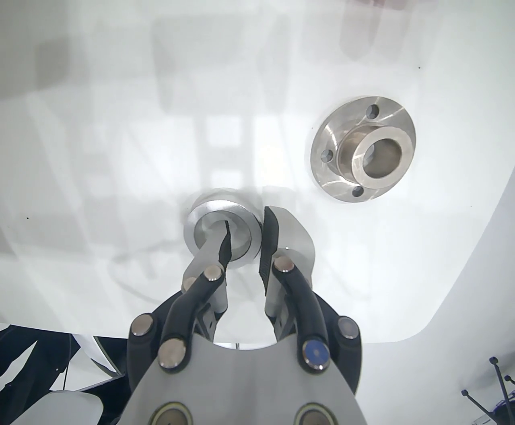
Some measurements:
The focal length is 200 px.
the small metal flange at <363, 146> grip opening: 6 cm.
